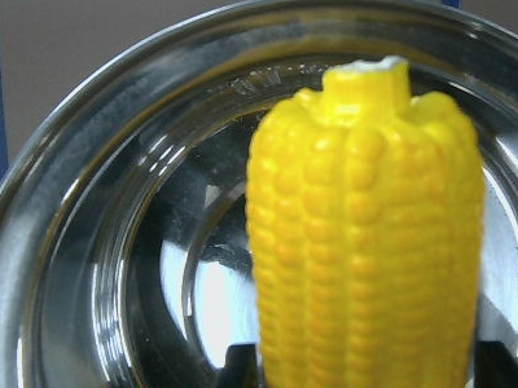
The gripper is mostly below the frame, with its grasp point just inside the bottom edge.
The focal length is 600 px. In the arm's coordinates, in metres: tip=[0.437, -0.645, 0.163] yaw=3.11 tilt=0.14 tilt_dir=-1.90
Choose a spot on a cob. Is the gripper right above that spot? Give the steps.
Cob: pixel (364, 189)
Where the gripper would land: (364, 374)
Error right in the image ≈ -0.003 m
Error up in the image ≈ 0.050 m
Image right, in the arm's axes = (cos(yaw), sin(yaw)) = (cos(3.11), sin(3.11)) = (-1.000, 0.032)
Image up, in the arm's axes = (-sin(yaw), cos(yaw)) = (-0.032, -1.000)
Move = error right × image right + error up × image up = -0.003 × (-1.000, 0.032) + 0.050 × (-0.032, -1.000) = (0.001, -0.050) m
Target = tip + move = (0.437, -0.645) + (0.001, -0.050) = (0.438, -0.695) m
Length of the move = √(0.001² + (-0.050)²) = 0.050 m
Lined up (within 0.02 m)? 0.050 ≥ 0.02, so no
